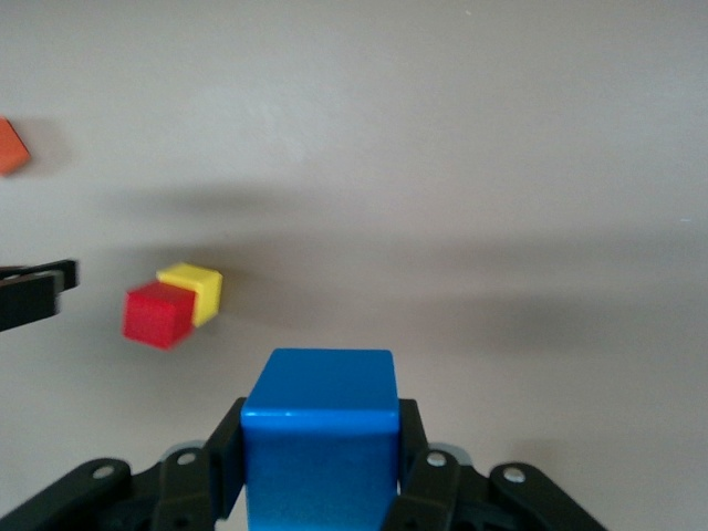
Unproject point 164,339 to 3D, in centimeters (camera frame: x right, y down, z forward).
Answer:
(-17.8, 6.6, 39.4)

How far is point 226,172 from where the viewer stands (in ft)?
1.514

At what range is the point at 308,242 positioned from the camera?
467mm

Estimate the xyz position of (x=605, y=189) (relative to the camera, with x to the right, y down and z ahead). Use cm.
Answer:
(24.5, -7.6, 41.8)

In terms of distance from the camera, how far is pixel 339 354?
0.545 feet

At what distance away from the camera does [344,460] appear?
0.129 meters

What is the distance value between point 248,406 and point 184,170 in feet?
1.307

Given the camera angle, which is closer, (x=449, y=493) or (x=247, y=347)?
(x=449, y=493)

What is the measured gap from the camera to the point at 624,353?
17.67 inches

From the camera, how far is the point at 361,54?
420 mm

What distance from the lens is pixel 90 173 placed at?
482 millimetres

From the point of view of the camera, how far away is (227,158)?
459mm

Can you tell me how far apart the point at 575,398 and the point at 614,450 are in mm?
77

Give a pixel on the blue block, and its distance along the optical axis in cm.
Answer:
(321, 437), 12.8 cm

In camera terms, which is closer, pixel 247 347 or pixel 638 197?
pixel 638 197

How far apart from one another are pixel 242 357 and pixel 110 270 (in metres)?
0.189

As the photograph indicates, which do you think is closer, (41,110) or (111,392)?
(41,110)

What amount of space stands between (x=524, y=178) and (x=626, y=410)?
278 mm
